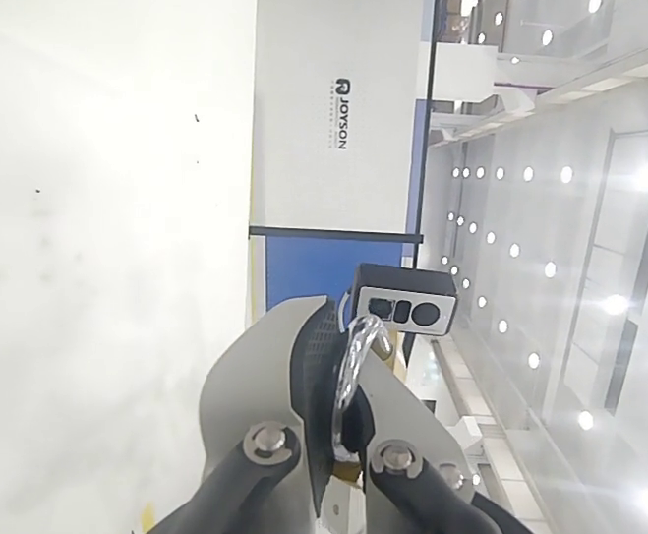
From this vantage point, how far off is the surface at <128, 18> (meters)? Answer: 0.308
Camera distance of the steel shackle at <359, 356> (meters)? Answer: 0.119
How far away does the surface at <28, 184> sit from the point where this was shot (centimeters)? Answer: 22.0
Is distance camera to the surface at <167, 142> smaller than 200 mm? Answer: No.
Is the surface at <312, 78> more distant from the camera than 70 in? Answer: Yes.
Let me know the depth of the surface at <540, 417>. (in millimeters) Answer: 5751
